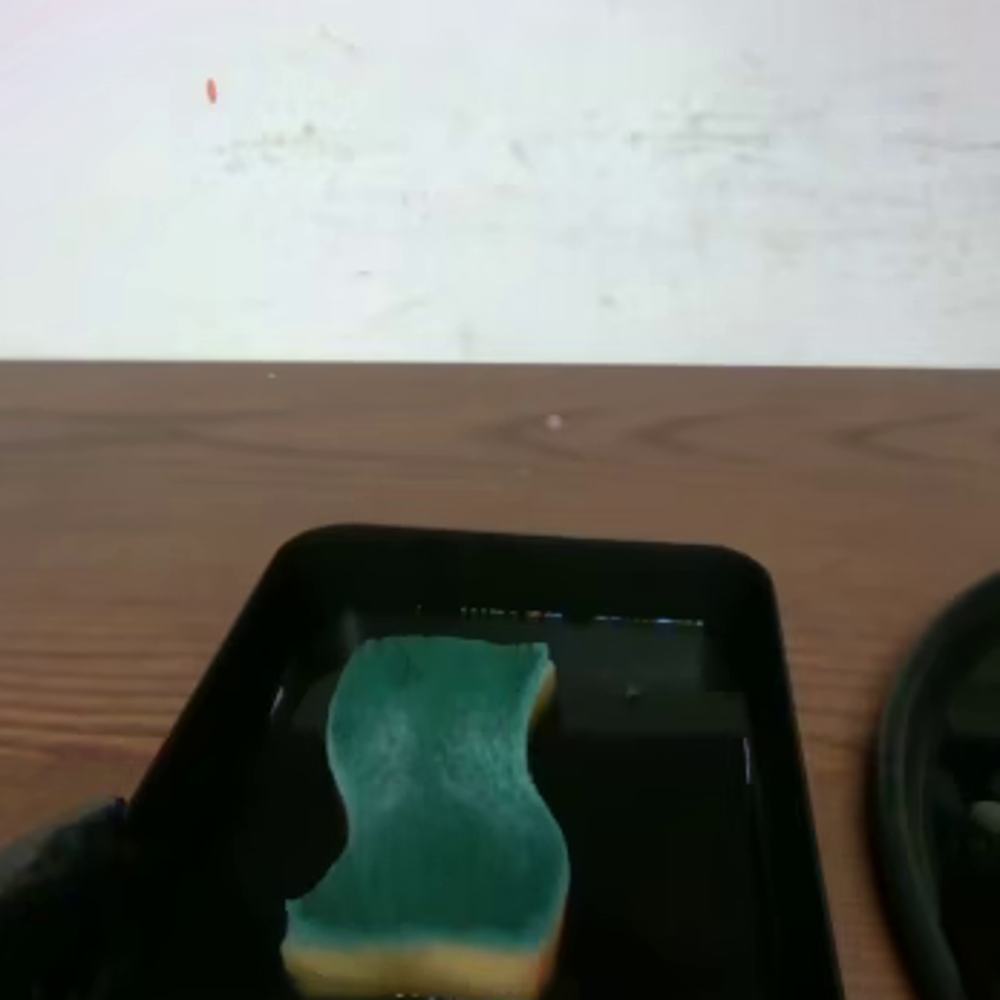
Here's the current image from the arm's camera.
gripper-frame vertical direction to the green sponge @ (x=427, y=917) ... down
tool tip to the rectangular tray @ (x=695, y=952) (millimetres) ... 189
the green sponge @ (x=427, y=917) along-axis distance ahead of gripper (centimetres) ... 9.8
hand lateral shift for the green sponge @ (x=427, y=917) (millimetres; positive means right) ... -29
